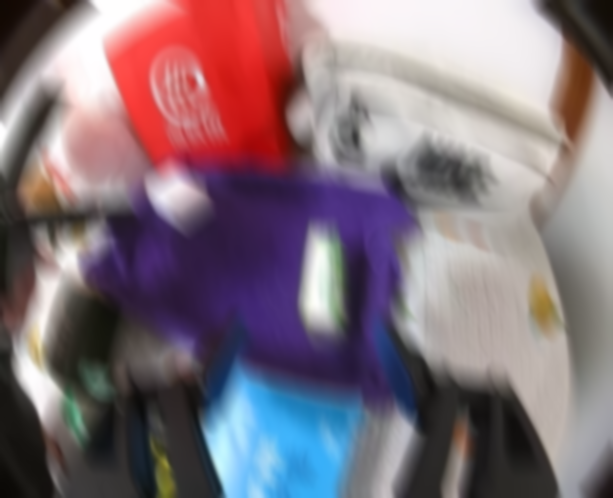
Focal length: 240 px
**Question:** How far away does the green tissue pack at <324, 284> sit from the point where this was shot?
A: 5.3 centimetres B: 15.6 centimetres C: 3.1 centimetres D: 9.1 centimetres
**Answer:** B

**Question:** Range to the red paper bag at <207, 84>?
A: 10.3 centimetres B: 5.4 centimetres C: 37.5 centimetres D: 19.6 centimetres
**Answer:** D

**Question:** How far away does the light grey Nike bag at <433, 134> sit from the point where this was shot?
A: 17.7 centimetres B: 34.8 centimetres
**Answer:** A

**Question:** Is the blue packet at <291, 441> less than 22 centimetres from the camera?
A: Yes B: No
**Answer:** A

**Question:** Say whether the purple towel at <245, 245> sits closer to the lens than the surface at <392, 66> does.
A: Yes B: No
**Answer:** B

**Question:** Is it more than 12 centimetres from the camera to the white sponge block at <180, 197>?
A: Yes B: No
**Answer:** A

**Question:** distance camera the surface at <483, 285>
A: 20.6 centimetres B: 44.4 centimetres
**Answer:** A

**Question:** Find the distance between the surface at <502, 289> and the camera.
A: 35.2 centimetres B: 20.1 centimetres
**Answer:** B

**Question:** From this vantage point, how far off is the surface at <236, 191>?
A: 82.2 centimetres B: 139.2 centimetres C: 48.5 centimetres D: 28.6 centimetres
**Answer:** D

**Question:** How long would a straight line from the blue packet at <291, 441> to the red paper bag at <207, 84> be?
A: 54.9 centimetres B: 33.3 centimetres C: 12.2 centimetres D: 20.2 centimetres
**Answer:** B

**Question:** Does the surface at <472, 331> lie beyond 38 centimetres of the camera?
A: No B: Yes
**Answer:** A

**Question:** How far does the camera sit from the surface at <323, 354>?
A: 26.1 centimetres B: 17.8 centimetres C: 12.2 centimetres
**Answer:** B

